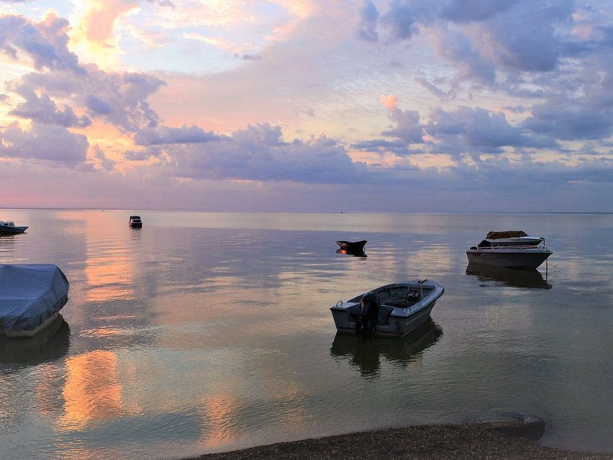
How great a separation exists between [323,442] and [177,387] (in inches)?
244

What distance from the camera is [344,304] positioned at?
22242 millimetres

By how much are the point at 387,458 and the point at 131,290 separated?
28.4 meters

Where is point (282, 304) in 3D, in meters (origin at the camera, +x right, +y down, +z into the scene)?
(-1.38, 4.36, 29.93)

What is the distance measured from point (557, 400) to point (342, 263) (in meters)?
39.4

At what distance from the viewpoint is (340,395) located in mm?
15341

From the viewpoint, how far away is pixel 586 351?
1931 cm

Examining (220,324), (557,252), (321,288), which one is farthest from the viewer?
(557,252)

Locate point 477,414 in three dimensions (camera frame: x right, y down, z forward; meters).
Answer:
(4.57, 4.93, 13.47)

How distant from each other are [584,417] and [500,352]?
6.24 meters

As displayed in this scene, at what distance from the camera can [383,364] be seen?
18621 millimetres

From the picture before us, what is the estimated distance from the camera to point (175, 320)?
2607cm

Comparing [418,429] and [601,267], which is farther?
[601,267]

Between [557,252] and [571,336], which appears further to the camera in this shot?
[557,252]

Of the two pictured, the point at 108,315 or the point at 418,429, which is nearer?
the point at 418,429

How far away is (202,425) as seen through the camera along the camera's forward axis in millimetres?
13305

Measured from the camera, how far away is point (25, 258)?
57294 millimetres

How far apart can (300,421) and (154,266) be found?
39.5 meters

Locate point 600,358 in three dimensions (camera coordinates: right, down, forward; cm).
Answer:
(1086, 476, 1832)

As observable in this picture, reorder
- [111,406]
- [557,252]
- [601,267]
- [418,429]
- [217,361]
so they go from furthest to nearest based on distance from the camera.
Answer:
1. [557,252]
2. [601,267]
3. [217,361]
4. [111,406]
5. [418,429]

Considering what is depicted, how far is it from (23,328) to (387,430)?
17068 millimetres

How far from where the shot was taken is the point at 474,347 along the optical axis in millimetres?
20295

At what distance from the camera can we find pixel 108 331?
24.0m
